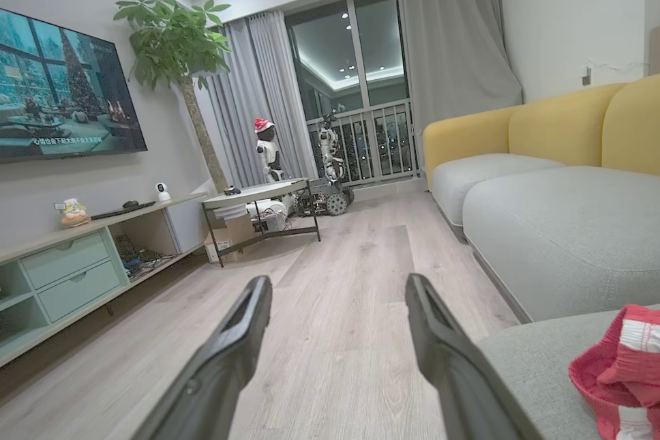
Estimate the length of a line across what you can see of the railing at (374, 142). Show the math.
True size ≈ 80.5 cm
Edges: (369, 108), (381, 180)
Size in the image = √((381 − 369)² + (180 − 108)²) = 73 px
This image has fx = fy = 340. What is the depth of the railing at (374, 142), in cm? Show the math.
Depth = focal length × true size ÷ size in the image = 340 × 80.5 ÷ 73 = 374.9 cm
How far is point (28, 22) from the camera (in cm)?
170.1
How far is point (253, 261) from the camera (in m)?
2.235
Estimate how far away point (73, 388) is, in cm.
119.6
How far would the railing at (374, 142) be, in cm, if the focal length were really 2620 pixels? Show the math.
Depth = focal length × true size ÷ size in the image = 2620 × 80.5 ÷ 73 = 2889.2 cm
